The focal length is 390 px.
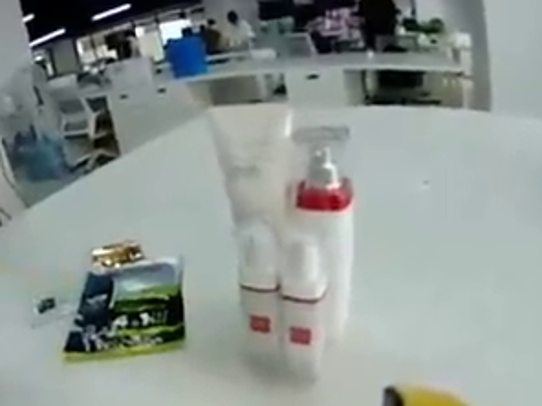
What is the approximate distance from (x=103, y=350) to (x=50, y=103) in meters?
3.767

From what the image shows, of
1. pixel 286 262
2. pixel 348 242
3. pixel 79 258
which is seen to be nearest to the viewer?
pixel 286 262

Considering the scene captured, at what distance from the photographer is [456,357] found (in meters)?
0.265

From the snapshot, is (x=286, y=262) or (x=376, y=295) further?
(x=376, y=295)

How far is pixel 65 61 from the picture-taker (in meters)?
4.642

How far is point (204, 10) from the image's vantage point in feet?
16.215

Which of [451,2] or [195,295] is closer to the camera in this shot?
[195,295]

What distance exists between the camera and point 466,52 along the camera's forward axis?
4.139 meters

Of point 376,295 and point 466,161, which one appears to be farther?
point 466,161

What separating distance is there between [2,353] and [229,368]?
9.05 inches

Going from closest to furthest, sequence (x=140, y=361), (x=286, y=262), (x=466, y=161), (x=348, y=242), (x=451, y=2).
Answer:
(x=286, y=262) → (x=348, y=242) → (x=140, y=361) → (x=466, y=161) → (x=451, y=2)

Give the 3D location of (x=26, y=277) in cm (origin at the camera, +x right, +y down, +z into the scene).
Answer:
(-31.6, 9.7, 42.2)

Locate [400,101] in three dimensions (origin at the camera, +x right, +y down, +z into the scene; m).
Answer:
(1.153, -0.861, 3.120)

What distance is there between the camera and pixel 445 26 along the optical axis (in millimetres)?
4775

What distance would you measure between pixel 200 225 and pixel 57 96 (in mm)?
3555

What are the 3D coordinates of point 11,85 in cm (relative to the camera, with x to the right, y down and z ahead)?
(-275.9, -139.5, 339.6)

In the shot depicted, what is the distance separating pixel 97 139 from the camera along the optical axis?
10.902ft

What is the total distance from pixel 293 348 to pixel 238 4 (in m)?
5.528

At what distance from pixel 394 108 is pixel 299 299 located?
3.171 feet

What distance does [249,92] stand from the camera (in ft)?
12.628

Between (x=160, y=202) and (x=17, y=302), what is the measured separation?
11.40 inches

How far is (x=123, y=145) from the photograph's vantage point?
3.046 metres

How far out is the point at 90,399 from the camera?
0.247 meters
